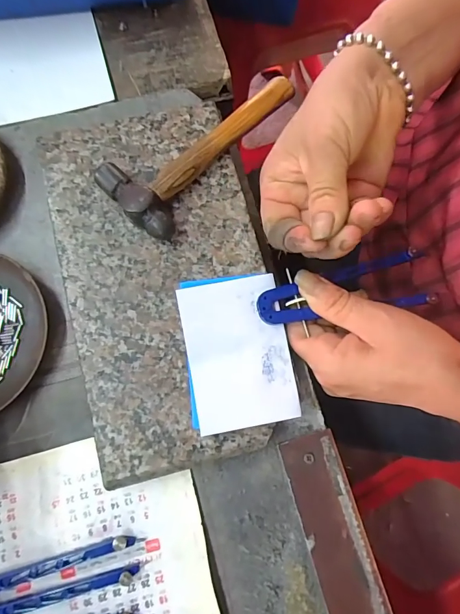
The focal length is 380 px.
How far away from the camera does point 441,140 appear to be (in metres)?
0.271

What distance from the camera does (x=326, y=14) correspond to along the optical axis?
567mm

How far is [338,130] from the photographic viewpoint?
8.10 inches

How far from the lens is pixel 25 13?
0.324m

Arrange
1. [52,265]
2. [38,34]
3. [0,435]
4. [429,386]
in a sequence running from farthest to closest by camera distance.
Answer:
[38,34], [52,265], [0,435], [429,386]

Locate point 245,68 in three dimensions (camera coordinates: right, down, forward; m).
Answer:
(0.024, -0.379, 0.605)

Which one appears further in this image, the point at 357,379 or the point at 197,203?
the point at 197,203

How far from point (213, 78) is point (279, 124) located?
0.828m

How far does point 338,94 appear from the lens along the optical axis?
21.1 cm

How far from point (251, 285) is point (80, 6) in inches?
11.54

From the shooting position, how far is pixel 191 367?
0.784 ft

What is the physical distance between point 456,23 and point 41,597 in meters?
0.435

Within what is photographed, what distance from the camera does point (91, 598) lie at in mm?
233

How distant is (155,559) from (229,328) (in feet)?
0.496

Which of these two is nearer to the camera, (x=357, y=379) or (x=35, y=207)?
(x=357, y=379)

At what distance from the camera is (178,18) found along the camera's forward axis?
0.337 metres

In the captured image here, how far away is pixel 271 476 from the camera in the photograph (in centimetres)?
25.1

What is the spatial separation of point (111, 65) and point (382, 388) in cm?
33.1

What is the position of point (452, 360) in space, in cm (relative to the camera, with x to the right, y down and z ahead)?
(12.1, 2.9, 20.6)

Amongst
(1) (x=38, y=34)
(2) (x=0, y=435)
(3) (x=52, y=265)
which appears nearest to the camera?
(2) (x=0, y=435)

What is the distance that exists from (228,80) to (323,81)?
0.449 feet

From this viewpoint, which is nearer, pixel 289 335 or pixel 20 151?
pixel 289 335

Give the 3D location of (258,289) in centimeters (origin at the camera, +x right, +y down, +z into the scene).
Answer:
(1.9, -1.2, 25.2)
